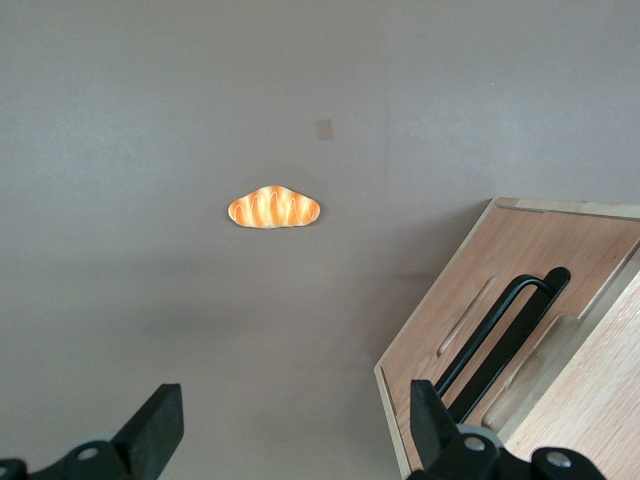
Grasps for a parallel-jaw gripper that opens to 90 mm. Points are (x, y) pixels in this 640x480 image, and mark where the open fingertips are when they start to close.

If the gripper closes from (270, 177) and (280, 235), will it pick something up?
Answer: Yes

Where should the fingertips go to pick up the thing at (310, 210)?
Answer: [[272, 179], [277, 233]]

